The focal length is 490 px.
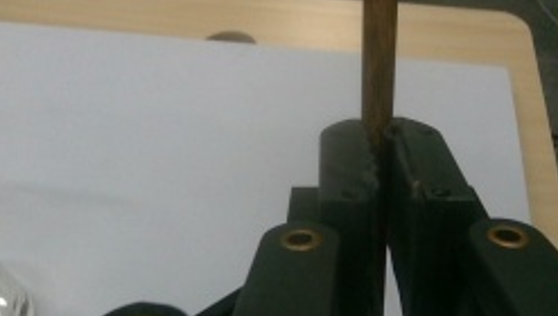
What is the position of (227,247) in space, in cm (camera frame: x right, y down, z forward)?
(-2.7, 4.8, 27.5)

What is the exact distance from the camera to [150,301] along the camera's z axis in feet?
0.854

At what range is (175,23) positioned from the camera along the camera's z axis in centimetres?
43.0

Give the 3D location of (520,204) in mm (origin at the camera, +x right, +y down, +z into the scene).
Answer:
(140, 27, 273)

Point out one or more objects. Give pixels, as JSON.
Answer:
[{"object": "chopstick", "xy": [378, 25]}]

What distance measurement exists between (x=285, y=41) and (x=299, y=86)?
7.6 cm

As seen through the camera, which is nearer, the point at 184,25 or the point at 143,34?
the point at 143,34

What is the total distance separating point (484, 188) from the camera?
0.282 meters

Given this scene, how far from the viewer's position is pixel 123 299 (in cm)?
26.3

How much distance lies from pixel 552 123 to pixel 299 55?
3.465ft

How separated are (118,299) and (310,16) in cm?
27.4

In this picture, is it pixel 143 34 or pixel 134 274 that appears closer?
pixel 134 274

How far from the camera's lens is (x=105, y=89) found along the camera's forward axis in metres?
0.358

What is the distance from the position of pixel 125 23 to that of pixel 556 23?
136.6 cm

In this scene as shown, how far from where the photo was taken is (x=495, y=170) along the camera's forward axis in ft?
0.946

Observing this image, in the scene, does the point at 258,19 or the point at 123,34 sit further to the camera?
the point at 258,19

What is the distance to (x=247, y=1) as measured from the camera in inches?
17.42

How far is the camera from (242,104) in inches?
13.27
